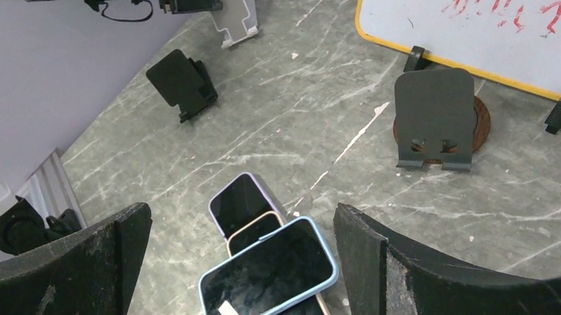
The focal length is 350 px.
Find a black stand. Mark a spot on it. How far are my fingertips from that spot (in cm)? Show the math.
Where the fingertips would meet: at (241, 210), depth ≈ 14.9 cm
Black stand: at (179, 79), depth ≈ 54.1 cm
Ahead = object depth - fingertip depth = 54.1 - 14.9 = 39.2 cm
Right of the fingertips ≈ -11.2 cm
Down from the fingertips ≈ -15.4 cm
Total distance = √(ahead² + right² + down²) = √(39.2² + (-11.2)² + (-15.4)²) = 43.6 cm
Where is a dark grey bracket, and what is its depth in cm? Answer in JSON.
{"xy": [435, 92], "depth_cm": 32.3}
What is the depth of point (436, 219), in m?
0.339
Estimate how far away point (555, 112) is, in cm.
30.6
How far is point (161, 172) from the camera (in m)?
0.562
